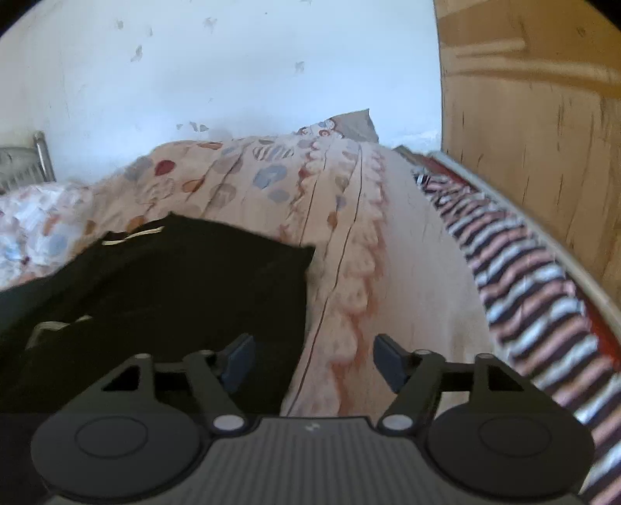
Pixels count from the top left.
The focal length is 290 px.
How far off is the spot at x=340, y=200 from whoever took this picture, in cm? 38.5 cm
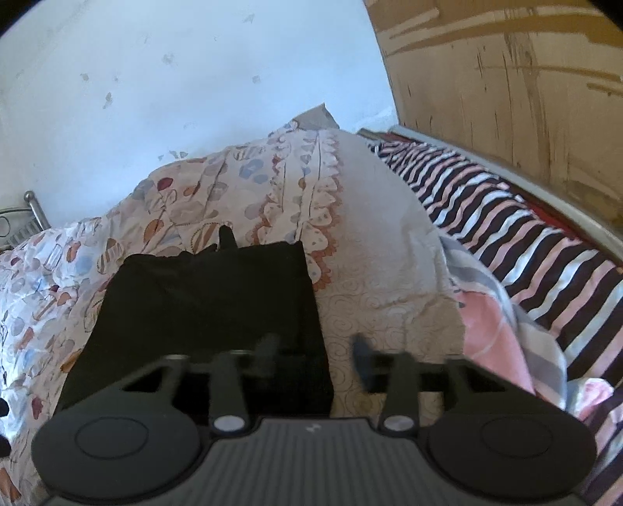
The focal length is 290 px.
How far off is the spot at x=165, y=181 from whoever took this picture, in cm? 61.5 cm
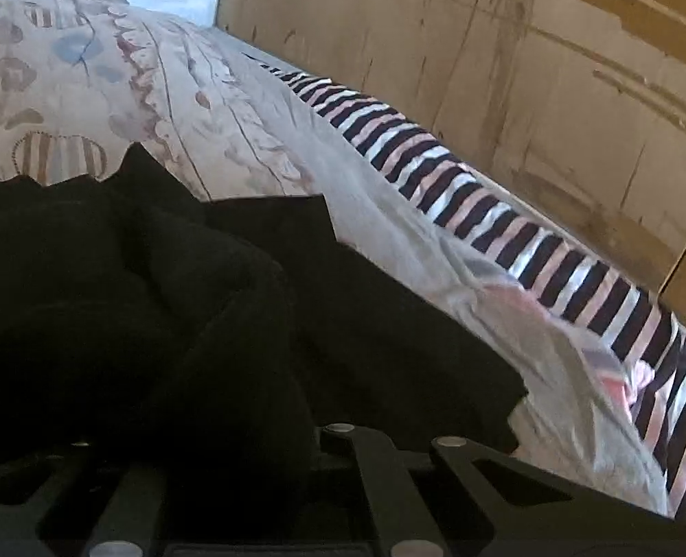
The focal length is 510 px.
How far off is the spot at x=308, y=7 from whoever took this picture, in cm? 107.7 cm
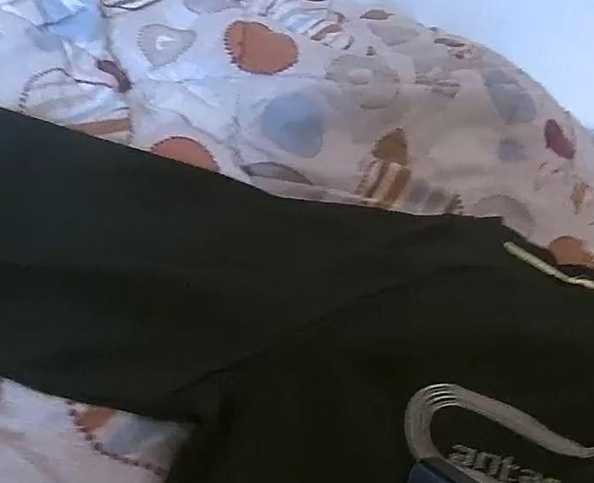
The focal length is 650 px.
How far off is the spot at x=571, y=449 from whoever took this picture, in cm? 32.7 cm
